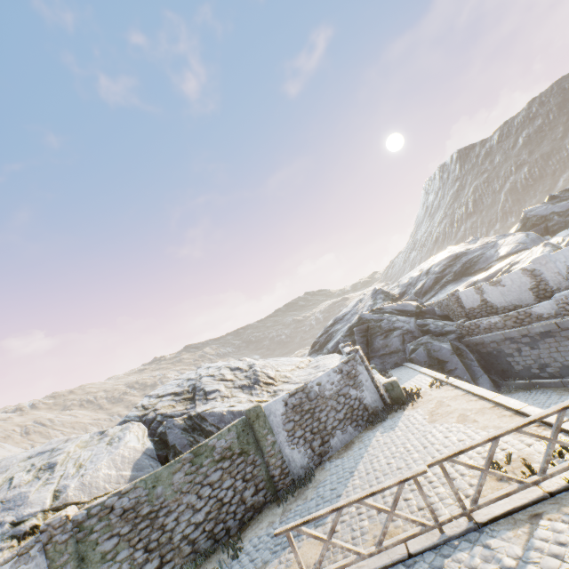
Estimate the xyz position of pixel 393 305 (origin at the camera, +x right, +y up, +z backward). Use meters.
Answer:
(9.43, -1.81, -24.62)

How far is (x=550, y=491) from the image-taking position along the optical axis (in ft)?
17.7

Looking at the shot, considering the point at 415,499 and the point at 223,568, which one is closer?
the point at 415,499

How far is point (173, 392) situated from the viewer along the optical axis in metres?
19.8

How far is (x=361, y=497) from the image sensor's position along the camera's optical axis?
5883 millimetres

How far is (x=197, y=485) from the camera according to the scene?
9.50m

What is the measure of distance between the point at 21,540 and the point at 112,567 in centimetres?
281

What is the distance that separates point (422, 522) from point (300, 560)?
8.56 ft

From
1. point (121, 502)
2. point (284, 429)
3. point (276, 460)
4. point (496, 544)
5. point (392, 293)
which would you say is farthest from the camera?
point (392, 293)

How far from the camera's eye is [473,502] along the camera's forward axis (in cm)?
562

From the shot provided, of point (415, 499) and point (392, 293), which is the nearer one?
point (415, 499)

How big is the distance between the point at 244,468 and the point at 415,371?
12325mm

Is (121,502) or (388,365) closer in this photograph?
(121,502)

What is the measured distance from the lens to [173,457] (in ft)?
39.3

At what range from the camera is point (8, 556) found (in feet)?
24.0

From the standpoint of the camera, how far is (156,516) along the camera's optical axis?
877 centimetres

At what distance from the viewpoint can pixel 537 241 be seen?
27.1 metres

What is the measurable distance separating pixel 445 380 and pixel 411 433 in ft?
14.2

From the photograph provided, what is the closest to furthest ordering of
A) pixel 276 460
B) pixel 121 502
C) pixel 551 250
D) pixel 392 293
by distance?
pixel 121 502, pixel 276 460, pixel 551 250, pixel 392 293

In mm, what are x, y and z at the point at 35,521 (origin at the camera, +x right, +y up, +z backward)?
(-7492, -7118, -8547)

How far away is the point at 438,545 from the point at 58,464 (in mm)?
13139

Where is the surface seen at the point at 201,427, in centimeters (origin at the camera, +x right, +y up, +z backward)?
(-376, -646, -1288)

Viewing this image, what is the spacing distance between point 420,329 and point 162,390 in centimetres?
1990
